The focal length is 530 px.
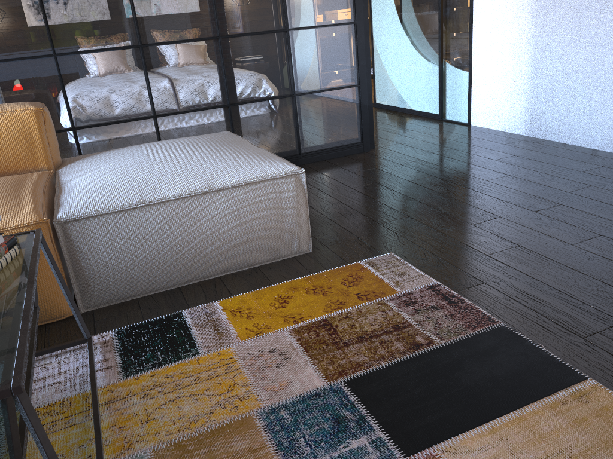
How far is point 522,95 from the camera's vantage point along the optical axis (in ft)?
11.5

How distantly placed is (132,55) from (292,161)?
1.11 m

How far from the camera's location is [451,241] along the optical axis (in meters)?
2.08

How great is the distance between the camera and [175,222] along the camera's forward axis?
6.00ft

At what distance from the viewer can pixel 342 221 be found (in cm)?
240

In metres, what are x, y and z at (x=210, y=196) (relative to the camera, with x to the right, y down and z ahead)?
(-0.34, -0.13, 1.87)

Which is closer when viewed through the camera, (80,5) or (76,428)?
(76,428)

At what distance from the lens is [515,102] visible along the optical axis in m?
3.58

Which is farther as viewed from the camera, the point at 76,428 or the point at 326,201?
the point at 326,201

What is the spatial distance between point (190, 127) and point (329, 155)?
917 millimetres

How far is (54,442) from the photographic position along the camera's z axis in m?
1.22

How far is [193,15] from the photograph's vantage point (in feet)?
9.47

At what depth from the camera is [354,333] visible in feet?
5.00

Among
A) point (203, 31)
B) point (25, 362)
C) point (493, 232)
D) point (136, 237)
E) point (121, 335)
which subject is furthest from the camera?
point (203, 31)

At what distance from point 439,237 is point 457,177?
83 cm

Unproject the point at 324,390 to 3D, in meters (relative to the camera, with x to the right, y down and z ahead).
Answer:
(0.04, 0.39, 1.30)

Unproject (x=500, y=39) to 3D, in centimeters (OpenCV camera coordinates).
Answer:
(130, -130, 357)

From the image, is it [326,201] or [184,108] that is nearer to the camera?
[326,201]

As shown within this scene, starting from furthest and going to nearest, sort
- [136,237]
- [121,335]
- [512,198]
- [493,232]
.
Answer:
[512,198]
[493,232]
[136,237]
[121,335]

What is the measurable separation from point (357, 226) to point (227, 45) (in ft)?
4.63

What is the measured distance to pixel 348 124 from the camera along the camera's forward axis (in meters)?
3.46

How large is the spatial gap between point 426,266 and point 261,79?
5.79 feet

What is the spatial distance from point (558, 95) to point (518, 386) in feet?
8.37
